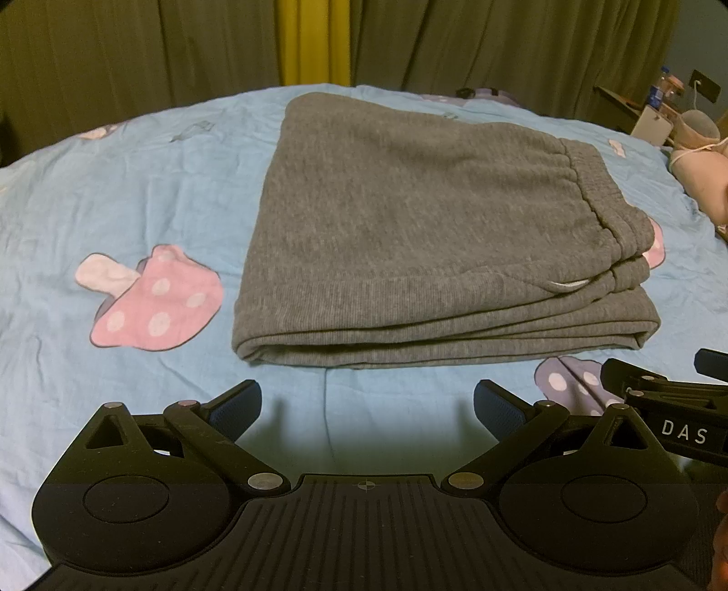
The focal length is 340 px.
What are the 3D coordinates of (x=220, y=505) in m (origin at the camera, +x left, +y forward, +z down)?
(0.028, 0.051, 0.038)

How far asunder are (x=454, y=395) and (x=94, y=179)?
47.6cm

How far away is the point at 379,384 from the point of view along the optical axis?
0.21 metres

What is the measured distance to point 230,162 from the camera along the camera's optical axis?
32.7cm

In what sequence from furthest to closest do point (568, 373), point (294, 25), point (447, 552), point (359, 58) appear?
point (359, 58), point (294, 25), point (568, 373), point (447, 552)

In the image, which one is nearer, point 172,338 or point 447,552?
point 447,552

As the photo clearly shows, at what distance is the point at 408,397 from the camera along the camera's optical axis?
204 mm

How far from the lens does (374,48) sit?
3.104 ft

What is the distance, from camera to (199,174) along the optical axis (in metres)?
0.31

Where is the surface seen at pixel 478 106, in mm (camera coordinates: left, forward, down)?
(-195, 506, -349)

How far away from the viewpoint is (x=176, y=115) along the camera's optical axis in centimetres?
41.4

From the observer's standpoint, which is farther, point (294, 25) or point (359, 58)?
point (359, 58)

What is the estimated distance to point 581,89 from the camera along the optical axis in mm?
1009

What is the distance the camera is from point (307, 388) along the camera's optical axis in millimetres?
203

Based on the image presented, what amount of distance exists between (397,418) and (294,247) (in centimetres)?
12.9

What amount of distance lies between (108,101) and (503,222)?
1453 millimetres

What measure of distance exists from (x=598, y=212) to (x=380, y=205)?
18.6cm

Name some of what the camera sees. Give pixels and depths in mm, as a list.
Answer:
- grey pants [410, 227]: 246 mm
- bed [137, 182]: 306 mm
